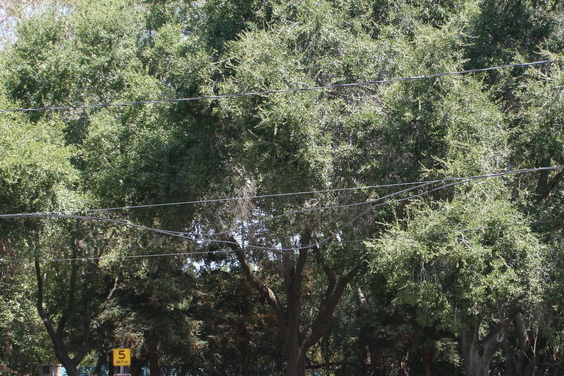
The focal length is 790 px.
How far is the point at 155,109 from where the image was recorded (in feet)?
81.9

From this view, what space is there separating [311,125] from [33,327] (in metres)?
23.4

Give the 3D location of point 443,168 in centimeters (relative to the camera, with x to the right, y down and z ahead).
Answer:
(398, -48, 1931)

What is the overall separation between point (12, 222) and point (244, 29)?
8.75 metres

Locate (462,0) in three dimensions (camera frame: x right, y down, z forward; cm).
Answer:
(529, -549, 2327)

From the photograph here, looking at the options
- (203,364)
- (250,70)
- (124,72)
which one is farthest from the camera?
(203,364)

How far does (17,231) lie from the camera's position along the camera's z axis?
23982mm

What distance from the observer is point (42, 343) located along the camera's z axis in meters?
43.3

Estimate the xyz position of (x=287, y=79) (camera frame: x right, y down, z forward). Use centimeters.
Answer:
(17, -277, 2062)

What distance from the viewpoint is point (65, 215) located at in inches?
828

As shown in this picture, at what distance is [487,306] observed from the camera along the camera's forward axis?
17.9 metres

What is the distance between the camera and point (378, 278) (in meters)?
24.7

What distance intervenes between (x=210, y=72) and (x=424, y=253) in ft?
27.9

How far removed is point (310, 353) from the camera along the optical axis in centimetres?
3840

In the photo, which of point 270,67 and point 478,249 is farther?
point 270,67

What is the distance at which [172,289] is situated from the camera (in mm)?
30133

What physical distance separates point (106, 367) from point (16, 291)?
29.8 ft

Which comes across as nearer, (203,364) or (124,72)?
(124,72)

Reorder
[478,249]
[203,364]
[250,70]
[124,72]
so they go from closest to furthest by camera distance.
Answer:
[478,249] → [250,70] → [124,72] → [203,364]

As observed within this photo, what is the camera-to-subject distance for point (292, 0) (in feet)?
75.5

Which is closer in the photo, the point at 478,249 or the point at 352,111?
the point at 478,249

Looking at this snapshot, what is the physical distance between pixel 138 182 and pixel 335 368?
685 inches

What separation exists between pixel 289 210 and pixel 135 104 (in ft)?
21.3
